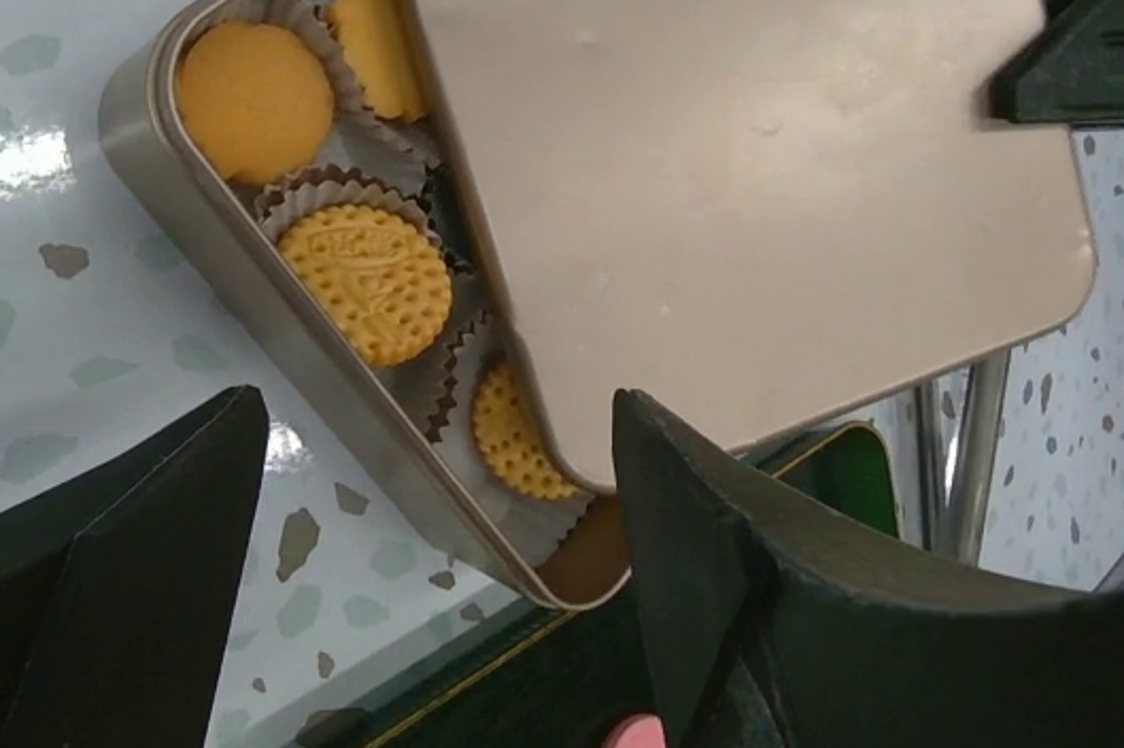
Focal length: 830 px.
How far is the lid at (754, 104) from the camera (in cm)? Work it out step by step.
Real size ≈ 17.8 cm
Opposite edges: (463, 194), (1042, 16)
Size in pixels = √((1042 − 463)² + (194 − 16)²) = 606 px
Distance = focal length × real size ÷ size in pixels = 830 × 17.8 ÷ 606 = 24.4 cm
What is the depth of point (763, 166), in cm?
24.3
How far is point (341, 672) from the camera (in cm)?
24.5
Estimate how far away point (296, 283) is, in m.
0.174
